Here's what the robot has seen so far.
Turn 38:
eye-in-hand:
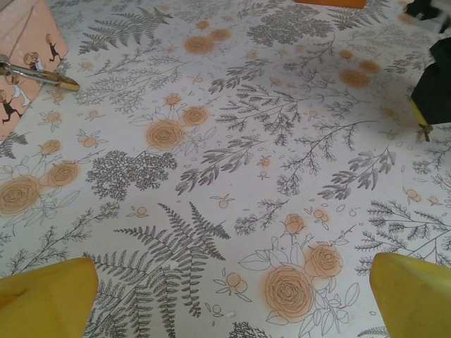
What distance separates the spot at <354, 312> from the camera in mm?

About 206 mm.

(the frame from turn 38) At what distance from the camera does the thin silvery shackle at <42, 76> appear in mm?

About 303 mm.

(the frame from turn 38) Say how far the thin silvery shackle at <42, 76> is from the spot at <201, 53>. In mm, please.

About 196 mm.

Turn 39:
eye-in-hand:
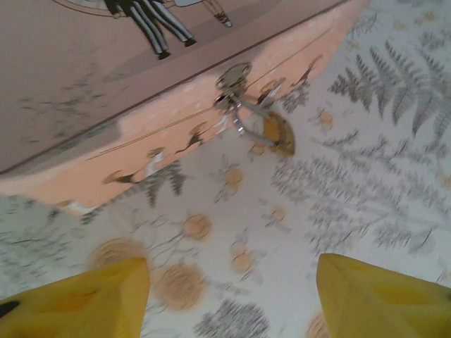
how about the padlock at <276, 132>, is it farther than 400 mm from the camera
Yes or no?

No.

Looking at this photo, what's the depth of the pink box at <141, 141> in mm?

About 143 mm.

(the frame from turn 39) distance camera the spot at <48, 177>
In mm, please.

About 118 mm.

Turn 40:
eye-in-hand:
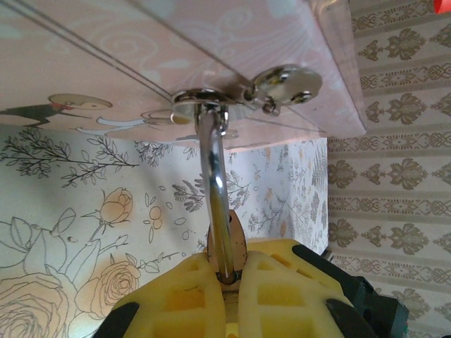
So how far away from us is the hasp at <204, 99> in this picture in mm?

About 66 mm.

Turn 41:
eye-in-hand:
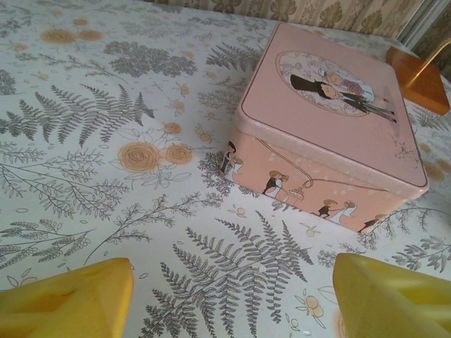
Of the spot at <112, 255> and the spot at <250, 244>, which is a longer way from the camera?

The spot at <250, 244>.

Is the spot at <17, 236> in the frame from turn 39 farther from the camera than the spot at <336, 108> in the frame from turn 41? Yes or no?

No.

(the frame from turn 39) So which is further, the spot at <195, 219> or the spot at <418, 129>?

The spot at <418, 129>.

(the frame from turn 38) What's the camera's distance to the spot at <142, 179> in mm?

About 264 mm.

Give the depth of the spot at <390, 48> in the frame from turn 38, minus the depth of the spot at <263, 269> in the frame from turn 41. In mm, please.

174 mm.

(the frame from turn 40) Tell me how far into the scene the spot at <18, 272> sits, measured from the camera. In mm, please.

About 96 mm.

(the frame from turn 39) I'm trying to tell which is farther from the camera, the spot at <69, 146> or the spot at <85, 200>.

The spot at <85, 200>.

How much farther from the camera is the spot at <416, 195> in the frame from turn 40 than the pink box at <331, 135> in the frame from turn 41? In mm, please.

333 mm.

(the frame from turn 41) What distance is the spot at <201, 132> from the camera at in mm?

About 325 mm.

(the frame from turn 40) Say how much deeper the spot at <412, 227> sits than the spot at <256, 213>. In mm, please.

About 303 mm.

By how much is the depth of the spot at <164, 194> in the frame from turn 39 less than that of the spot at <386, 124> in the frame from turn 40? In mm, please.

411 mm.

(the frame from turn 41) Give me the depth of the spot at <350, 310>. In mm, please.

About 82 mm.

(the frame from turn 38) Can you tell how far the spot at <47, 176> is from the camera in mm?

About 261 mm.

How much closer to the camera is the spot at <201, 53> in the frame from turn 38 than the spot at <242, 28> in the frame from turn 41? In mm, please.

166 mm.

